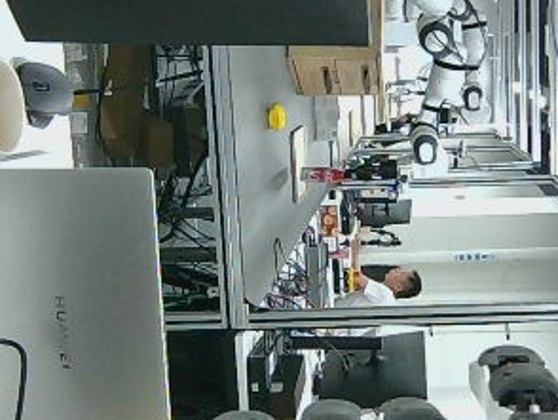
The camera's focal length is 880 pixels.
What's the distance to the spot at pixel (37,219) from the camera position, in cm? 85
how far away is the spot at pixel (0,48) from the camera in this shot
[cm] 90
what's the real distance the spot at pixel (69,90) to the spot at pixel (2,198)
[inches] 5
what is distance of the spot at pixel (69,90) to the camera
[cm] 90
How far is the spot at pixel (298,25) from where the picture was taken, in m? 0.81
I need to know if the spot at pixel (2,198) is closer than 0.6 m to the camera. no
